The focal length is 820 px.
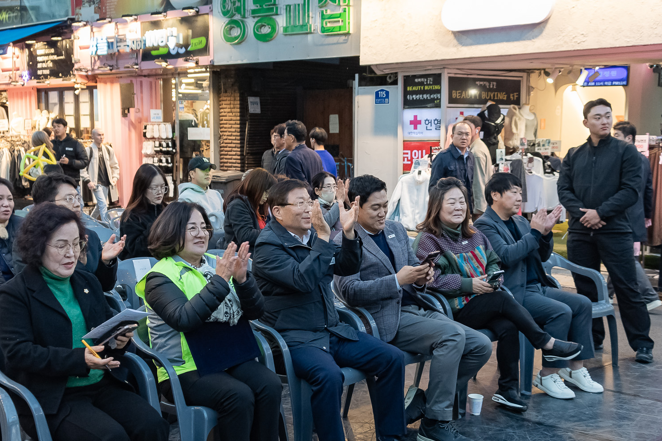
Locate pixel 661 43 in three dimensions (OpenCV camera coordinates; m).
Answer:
(3.66, -1.96, 9.01)

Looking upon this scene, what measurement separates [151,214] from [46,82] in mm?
12124

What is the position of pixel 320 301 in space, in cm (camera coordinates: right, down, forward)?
(-5, 42, 421)

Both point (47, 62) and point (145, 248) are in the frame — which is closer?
point (145, 248)

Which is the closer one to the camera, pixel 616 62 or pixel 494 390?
pixel 494 390

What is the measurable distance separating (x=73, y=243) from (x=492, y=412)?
285 centimetres

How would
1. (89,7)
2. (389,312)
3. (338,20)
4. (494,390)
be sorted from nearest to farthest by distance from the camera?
(389,312)
(494,390)
(338,20)
(89,7)

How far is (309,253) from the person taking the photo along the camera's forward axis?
410 cm

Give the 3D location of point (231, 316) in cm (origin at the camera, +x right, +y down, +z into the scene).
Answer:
(-46, 44, 375)

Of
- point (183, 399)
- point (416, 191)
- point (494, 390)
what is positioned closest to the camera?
point (183, 399)

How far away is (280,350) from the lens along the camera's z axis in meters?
4.15

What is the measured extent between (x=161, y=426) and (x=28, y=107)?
15.9 meters

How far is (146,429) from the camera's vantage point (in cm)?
326

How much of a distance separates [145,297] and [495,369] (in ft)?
10.3

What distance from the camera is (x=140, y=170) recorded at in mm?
5804

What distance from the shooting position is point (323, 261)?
4.06 metres

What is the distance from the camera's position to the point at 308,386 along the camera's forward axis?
4021mm

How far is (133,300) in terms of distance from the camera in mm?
5241

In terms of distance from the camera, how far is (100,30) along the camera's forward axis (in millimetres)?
15287

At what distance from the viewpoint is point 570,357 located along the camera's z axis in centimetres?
498

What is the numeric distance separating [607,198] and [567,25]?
4.51 metres

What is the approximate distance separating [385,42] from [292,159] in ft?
12.4

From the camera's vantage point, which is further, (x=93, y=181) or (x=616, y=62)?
(x=93, y=181)
